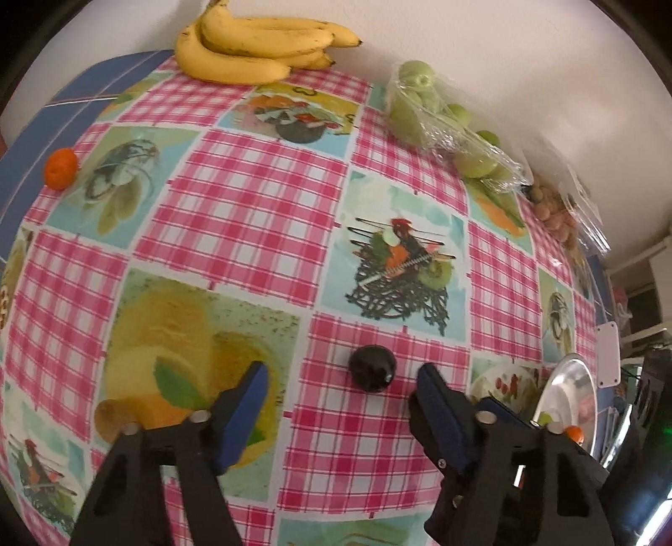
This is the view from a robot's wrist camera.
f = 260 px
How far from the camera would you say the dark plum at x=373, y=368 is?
The camera depth at the dark plum at x=373, y=368 is 13.1 centimeters.

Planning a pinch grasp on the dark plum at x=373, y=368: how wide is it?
Width-wise, the dark plum at x=373, y=368 comes in at 2.7 centimeters.

